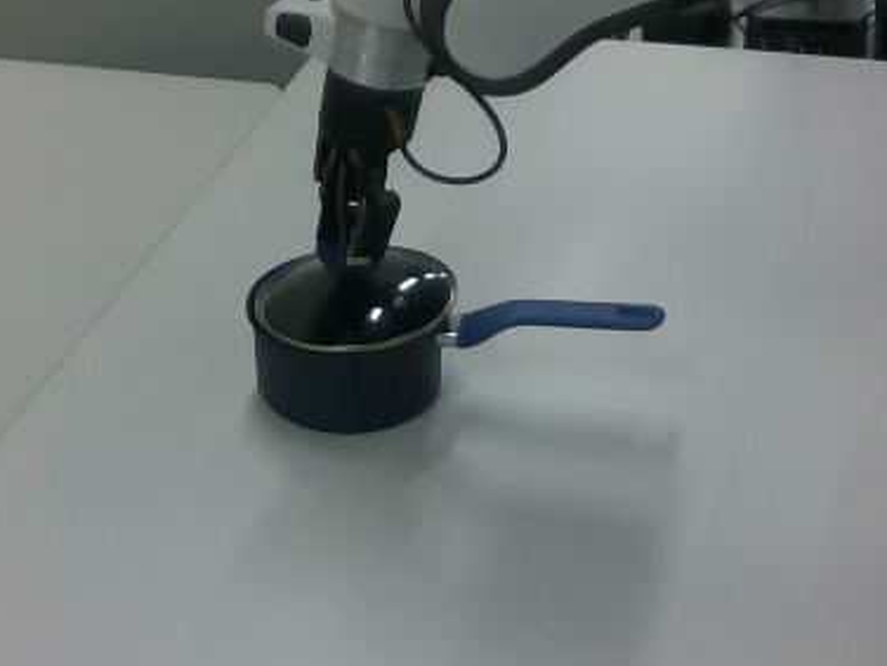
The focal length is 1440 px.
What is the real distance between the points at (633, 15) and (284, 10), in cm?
27.7
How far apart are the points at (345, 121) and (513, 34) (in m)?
0.20
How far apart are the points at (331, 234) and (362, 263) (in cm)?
7.4
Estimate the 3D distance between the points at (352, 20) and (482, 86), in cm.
13.0
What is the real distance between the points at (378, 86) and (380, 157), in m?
0.06
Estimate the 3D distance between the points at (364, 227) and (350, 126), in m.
0.08
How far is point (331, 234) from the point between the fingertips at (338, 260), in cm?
3.0
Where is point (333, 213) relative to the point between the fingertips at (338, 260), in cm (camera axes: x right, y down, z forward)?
-0.4, -3.9, 0.4
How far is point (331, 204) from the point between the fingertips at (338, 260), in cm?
4.6
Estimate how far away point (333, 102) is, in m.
1.06
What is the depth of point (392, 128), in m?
1.06
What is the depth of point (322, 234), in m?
1.19
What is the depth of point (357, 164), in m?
1.08
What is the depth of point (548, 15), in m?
0.87
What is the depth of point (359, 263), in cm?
112.9
